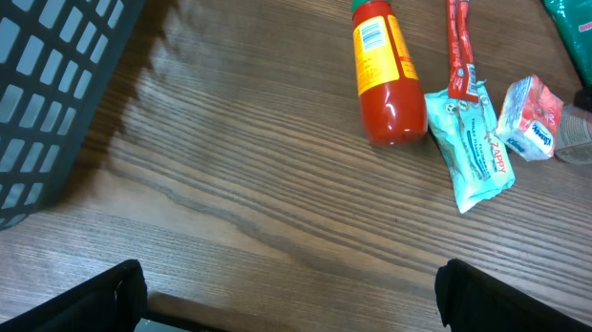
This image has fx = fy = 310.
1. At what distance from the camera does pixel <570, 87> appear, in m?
Close to 0.350m.
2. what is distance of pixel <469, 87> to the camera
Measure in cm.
I'd estimate 31.2cm.
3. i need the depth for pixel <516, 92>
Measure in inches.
It's roughly 12.7in from the lens.
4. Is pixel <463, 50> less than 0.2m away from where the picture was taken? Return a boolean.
False
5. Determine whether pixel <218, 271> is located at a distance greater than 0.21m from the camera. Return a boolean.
True
